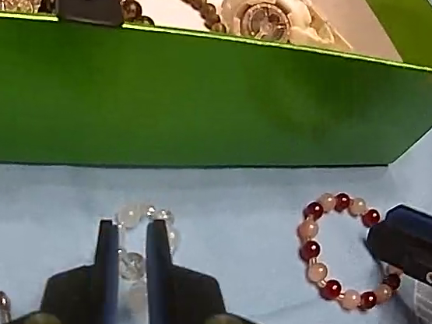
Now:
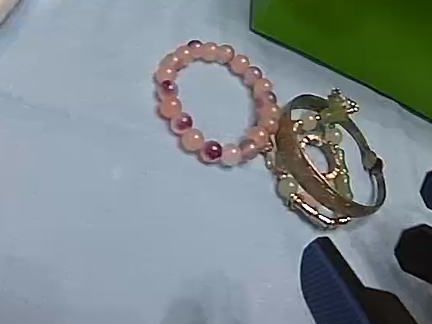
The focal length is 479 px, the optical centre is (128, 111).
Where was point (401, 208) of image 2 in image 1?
out of view
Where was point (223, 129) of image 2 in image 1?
out of view
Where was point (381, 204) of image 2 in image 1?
out of view
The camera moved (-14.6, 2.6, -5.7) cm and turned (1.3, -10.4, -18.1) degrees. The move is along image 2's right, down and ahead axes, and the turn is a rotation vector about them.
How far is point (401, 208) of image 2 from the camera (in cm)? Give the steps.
In image 1: out of view, so can't triangulate
Depth by eye ≈ 19.7 cm
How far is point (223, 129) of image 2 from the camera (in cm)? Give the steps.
In image 1: out of view, so can't triangulate
Depth by eye ≈ 18.5 cm
